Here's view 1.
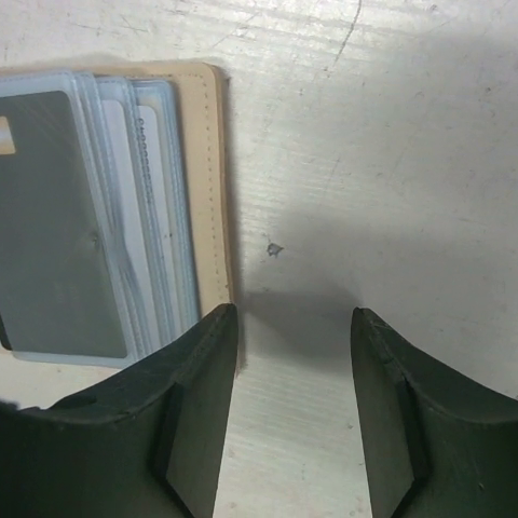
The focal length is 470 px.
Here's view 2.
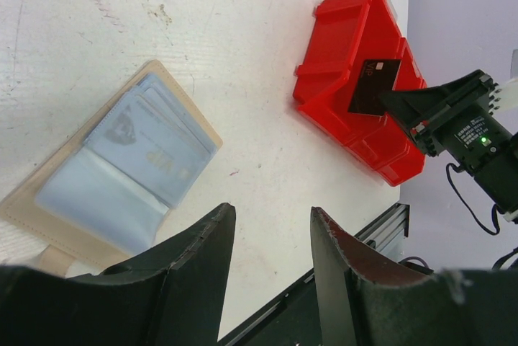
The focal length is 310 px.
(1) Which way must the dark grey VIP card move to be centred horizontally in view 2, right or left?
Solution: left
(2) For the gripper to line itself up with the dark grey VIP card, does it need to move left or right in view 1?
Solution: left
